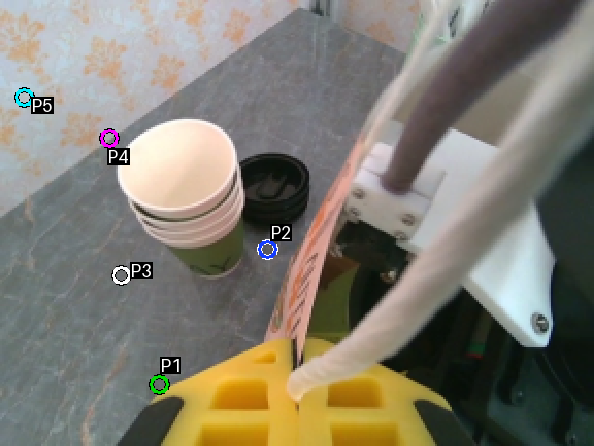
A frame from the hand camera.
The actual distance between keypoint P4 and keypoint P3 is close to 8.4 inches.
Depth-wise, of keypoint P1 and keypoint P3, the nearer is keypoint P1.
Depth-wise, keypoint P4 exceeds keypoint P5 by 4.4 inches.
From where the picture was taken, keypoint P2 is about 16.3 inches away.
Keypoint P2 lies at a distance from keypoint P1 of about 6.8 inches.
